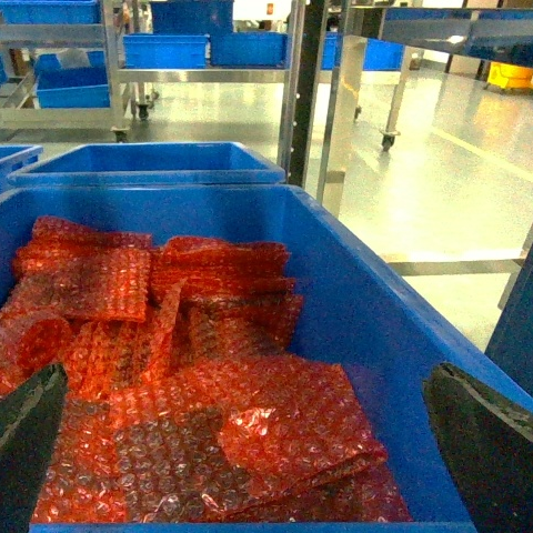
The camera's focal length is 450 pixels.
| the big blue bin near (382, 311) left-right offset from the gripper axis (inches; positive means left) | -3.8 |
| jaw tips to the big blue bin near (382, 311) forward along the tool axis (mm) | 144 |
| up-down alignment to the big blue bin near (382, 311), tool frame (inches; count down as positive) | 3.2 |
